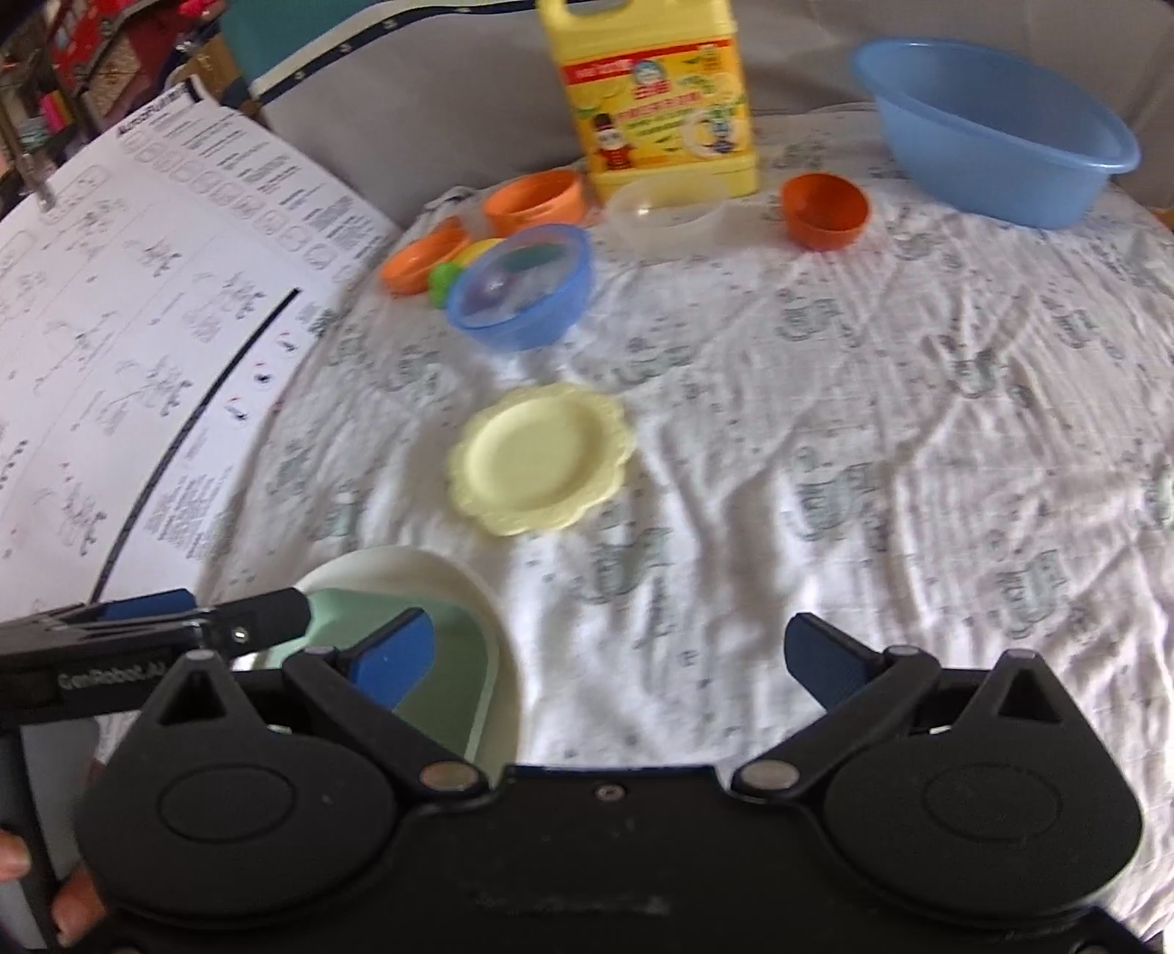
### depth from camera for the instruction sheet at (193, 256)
The instruction sheet at (193, 256) sits about 43.2 cm away.

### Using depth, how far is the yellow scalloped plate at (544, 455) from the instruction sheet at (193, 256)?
About 50.6 cm apart.

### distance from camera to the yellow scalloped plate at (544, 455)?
The camera is 28.7 cm from the yellow scalloped plate at (544, 455).

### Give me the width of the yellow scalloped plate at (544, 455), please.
roughly 10.0 cm

